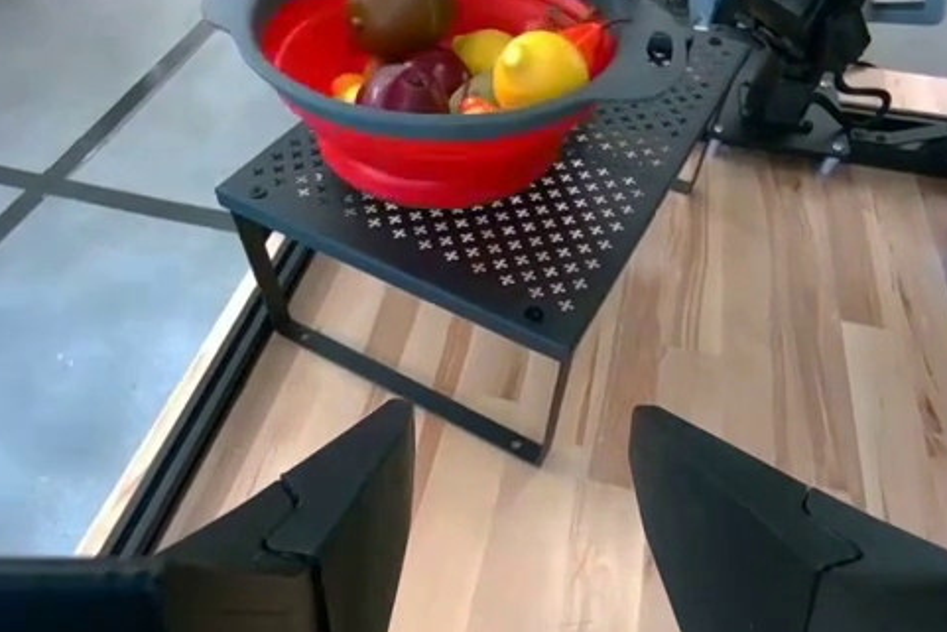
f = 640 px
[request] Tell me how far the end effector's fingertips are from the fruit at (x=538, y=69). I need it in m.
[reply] 0.222 m.
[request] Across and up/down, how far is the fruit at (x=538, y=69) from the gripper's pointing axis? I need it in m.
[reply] Right: 0.019 m; up: 0.069 m.
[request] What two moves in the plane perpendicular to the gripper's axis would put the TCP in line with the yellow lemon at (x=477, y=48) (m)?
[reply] Left: 0.007 m; up: 0.085 m.
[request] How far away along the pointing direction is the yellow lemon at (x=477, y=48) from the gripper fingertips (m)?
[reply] 0.307 m.
